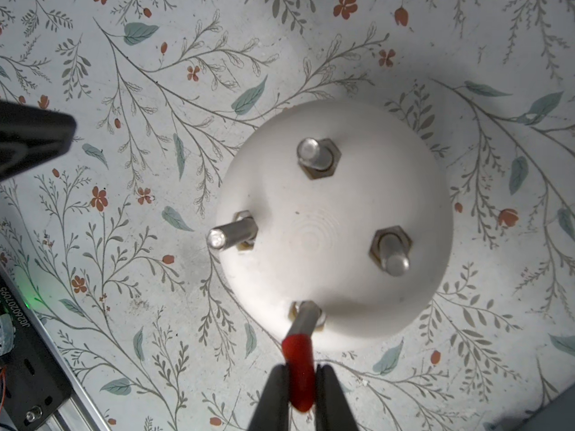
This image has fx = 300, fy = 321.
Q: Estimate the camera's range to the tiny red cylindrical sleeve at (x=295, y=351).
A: ~85 mm
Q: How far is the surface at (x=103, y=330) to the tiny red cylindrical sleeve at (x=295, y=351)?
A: ~267 mm
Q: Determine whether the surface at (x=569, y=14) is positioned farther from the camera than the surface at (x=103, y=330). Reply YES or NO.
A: NO
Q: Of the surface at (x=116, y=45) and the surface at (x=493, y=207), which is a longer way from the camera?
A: the surface at (x=116, y=45)
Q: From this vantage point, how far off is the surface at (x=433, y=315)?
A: ~207 mm
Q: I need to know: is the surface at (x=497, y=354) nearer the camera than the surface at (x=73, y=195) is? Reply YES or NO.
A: YES
